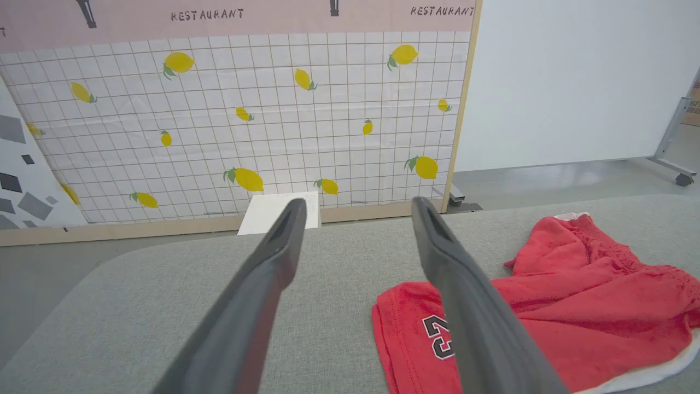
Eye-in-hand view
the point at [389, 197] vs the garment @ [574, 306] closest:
The garment @ [574, 306].
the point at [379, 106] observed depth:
799 mm.
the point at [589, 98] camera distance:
1062 mm.
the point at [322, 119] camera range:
798 mm.
